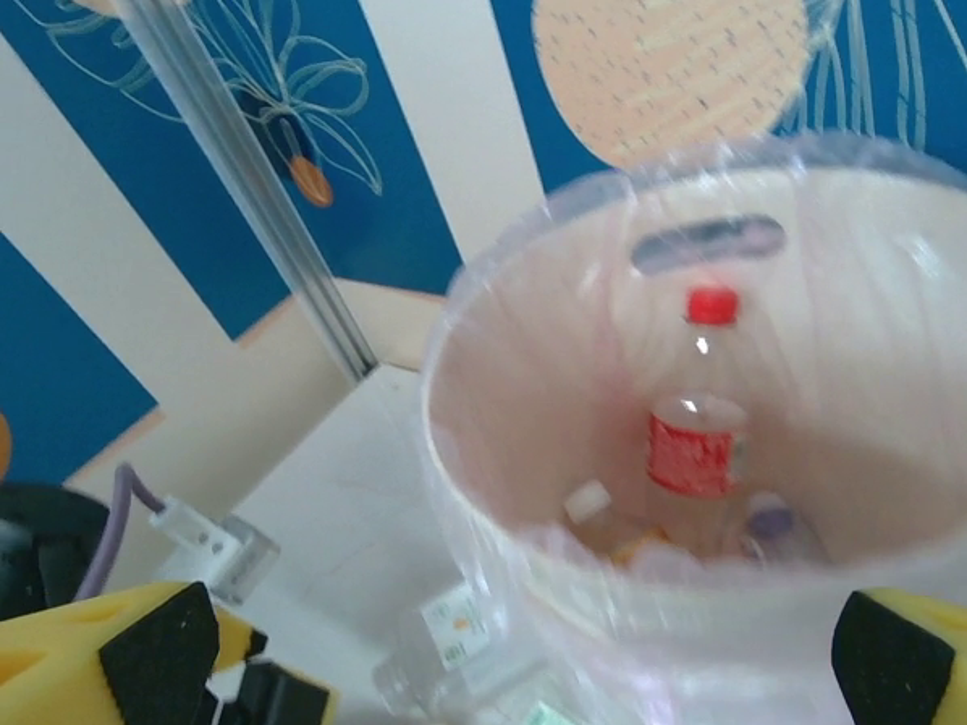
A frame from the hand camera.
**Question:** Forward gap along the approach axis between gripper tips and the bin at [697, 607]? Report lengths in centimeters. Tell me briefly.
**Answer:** Something like 6.3 cm.

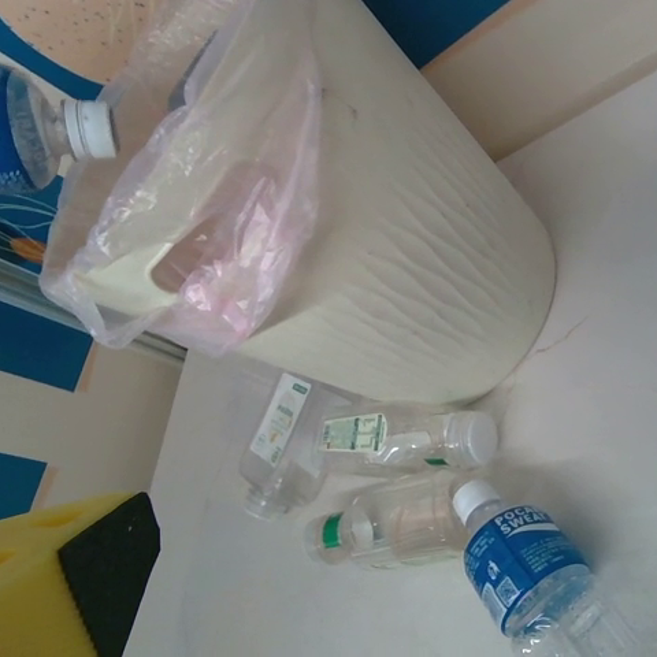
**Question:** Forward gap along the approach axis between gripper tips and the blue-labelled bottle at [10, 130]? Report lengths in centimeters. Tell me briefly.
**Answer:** Something like 20.9 cm.

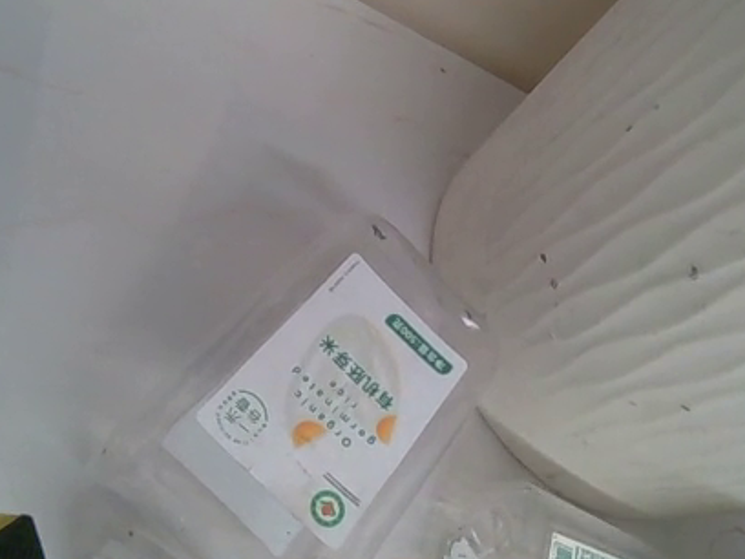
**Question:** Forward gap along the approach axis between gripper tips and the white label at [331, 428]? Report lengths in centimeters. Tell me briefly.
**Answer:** Something like 11.8 cm.

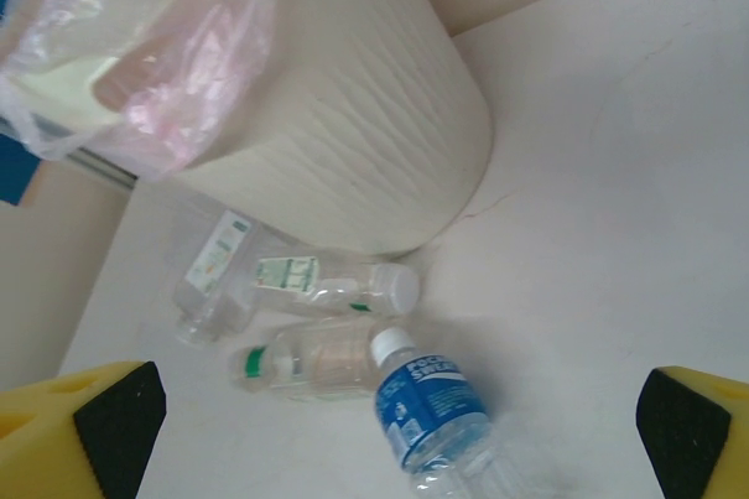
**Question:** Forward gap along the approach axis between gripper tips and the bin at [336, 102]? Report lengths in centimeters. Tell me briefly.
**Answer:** Something like 21.5 cm.

